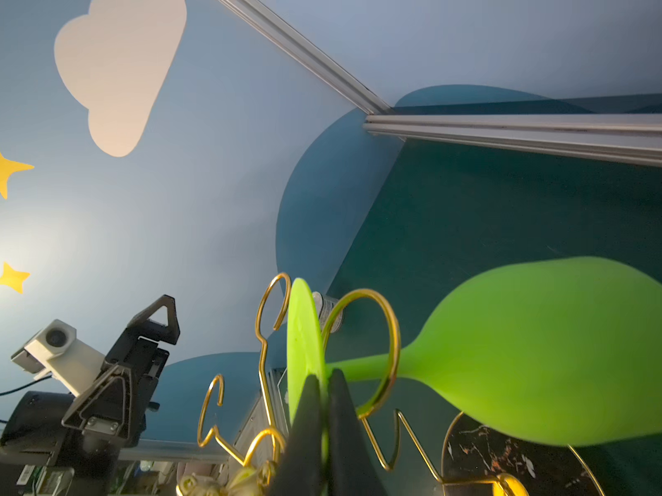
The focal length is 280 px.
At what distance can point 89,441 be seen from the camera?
35.0 centimetres

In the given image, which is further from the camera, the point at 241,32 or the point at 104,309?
the point at 104,309

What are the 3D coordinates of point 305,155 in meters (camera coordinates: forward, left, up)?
(0.645, 0.060, 0.208)

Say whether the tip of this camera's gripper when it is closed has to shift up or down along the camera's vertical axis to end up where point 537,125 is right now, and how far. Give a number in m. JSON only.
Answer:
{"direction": "up", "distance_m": 0.176}

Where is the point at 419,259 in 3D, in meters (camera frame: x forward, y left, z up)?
(0.512, -0.159, -0.017)

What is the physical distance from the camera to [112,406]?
283mm

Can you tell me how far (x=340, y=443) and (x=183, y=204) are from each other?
633 mm

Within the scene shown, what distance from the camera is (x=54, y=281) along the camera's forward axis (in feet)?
1.842

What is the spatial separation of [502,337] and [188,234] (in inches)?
25.16

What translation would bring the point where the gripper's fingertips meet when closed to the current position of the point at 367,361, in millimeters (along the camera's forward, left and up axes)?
(19, -20, 1)

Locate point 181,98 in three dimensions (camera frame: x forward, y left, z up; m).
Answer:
(0.517, 0.296, 0.277)

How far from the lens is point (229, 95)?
54.4 centimetres

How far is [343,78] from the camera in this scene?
581mm

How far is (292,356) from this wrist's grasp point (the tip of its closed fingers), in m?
0.035

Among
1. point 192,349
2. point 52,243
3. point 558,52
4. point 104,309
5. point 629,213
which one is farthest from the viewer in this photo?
point 192,349

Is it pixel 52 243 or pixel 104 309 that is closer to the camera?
pixel 52 243

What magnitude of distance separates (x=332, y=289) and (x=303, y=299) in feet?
2.005

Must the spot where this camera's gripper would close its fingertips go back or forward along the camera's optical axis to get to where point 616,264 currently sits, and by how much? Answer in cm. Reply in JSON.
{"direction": "forward", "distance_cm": 4.6}

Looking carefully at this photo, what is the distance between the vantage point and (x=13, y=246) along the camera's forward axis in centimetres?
51.3

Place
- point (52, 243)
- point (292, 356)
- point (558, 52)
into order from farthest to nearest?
1. point (52, 243)
2. point (558, 52)
3. point (292, 356)

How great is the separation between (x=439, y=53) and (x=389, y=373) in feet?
1.302

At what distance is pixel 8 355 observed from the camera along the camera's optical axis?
585mm

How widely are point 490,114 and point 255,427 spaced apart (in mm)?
898

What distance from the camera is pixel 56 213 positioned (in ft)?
1.696

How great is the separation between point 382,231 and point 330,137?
0.241 meters

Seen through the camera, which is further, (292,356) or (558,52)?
(558,52)

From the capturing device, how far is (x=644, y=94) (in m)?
0.268
